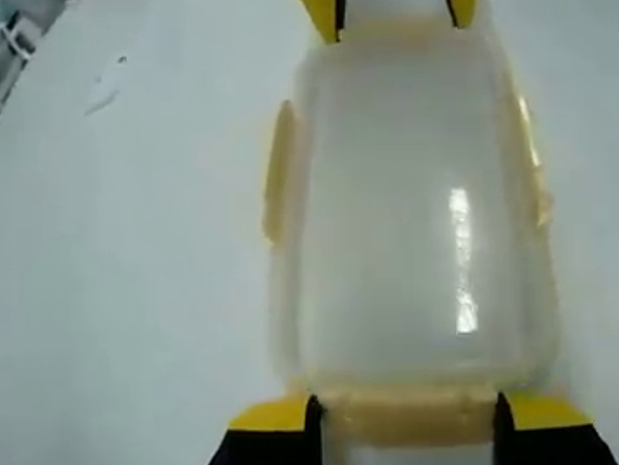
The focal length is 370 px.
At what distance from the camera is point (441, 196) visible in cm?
14.3

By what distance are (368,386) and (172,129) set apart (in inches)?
7.62

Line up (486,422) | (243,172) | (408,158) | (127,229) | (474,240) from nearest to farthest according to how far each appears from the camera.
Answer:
(486,422) < (474,240) < (408,158) < (243,172) < (127,229)

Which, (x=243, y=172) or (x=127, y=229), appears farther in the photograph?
(x=127, y=229)

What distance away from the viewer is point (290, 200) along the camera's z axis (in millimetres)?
170

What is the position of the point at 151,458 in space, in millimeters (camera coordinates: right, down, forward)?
(-92, 115, 155)

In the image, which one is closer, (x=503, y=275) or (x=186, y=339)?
(x=503, y=275)

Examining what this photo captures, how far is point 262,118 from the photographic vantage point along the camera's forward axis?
0.644 feet

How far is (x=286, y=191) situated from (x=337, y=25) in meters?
0.094

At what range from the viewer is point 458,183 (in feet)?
0.465

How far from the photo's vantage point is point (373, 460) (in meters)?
0.118

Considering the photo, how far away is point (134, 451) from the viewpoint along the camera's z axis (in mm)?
161

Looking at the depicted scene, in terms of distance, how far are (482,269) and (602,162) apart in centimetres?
7.5

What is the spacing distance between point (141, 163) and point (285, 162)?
0.376 ft

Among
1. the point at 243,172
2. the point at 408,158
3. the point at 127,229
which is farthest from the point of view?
the point at 127,229

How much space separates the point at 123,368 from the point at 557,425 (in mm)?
202

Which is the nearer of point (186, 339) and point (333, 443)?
point (333, 443)

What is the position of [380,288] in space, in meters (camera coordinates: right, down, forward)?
(0.027, 0.022, 0.140)

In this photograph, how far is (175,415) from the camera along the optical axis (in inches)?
6.20

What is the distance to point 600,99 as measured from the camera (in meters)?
0.128

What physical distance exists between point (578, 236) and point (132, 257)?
22.7cm

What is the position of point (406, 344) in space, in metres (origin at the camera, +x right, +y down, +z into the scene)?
(0.035, 0.042, 0.129)

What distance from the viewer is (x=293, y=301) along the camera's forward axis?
152 millimetres
